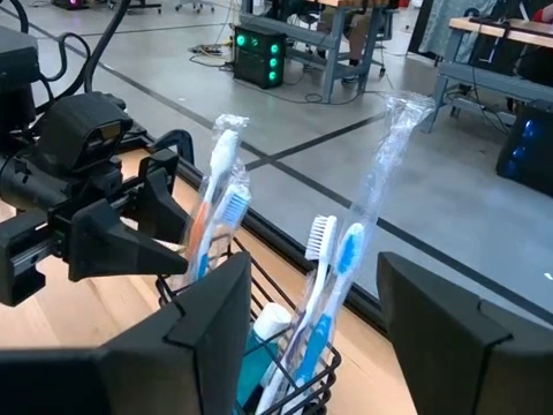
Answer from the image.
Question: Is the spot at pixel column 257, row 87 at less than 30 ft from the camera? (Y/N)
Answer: Y

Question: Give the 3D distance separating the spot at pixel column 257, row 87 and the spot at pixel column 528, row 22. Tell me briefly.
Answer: approx 7.2 ft

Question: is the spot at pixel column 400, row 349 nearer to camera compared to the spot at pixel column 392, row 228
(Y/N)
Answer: Y

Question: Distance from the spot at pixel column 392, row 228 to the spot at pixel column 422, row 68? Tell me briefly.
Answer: Approximately 11.4 ft.

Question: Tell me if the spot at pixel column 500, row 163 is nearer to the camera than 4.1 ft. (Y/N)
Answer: N

